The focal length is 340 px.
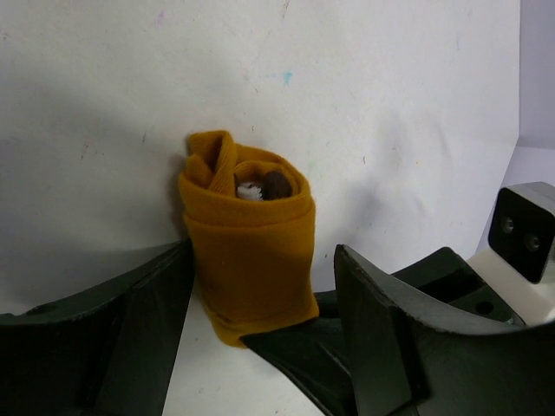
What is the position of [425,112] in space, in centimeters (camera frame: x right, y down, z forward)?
(13.6, -9.0, 30.9)

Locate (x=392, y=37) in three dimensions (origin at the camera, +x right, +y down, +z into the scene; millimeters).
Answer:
(80, -118, 230)

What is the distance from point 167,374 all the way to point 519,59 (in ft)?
2.178

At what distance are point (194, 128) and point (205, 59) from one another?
2.7cm

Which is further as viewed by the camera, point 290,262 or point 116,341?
point 290,262

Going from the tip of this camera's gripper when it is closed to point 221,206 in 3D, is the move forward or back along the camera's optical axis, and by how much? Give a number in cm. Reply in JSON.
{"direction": "back", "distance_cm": 2.7}

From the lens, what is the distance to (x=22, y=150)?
3.83 inches

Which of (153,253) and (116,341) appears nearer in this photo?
(116,341)

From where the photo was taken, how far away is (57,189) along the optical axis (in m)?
0.107

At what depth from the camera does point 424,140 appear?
0.326 metres

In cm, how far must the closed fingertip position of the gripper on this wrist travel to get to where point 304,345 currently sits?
5.3

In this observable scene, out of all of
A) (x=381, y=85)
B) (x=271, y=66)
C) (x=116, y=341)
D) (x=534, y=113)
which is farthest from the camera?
(x=534, y=113)

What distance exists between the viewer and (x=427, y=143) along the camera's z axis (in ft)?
1.097

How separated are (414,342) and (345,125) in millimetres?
174

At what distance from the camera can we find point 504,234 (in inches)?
7.38

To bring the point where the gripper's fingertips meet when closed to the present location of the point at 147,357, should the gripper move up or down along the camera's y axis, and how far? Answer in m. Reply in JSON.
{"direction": "down", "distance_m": 0.025}

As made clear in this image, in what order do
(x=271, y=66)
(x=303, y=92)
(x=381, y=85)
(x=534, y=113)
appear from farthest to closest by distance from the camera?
(x=534, y=113) > (x=381, y=85) > (x=303, y=92) > (x=271, y=66)

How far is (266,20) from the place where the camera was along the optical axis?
0.488 ft

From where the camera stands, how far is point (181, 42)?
0.405 feet

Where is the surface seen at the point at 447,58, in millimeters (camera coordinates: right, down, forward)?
(160, -142, 314)

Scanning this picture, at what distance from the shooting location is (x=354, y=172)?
242mm

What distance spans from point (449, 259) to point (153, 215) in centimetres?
15.3

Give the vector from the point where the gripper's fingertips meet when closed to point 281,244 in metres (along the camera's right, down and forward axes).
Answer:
(0.008, -0.004, -0.017)

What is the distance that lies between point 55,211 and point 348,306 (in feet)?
0.340

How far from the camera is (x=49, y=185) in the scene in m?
0.105

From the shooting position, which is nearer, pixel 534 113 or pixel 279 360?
pixel 279 360

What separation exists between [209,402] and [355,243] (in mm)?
157
